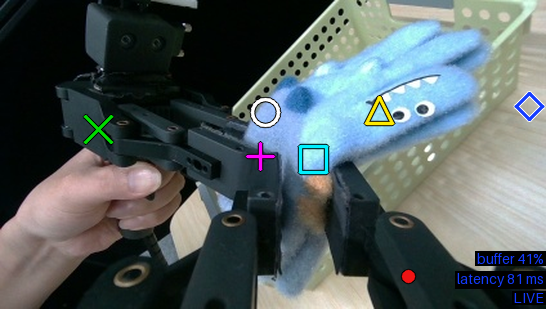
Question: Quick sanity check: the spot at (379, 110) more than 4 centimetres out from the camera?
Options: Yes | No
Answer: Yes

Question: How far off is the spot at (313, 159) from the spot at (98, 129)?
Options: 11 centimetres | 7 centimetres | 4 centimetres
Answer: 11 centimetres

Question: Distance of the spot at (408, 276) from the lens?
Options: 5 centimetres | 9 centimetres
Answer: 5 centimetres

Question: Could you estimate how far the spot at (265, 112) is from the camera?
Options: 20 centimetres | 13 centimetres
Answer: 13 centimetres

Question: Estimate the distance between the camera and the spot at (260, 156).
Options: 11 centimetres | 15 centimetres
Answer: 11 centimetres

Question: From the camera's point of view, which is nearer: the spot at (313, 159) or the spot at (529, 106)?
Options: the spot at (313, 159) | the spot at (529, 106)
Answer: the spot at (313, 159)

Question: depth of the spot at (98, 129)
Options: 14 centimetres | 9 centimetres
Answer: 14 centimetres

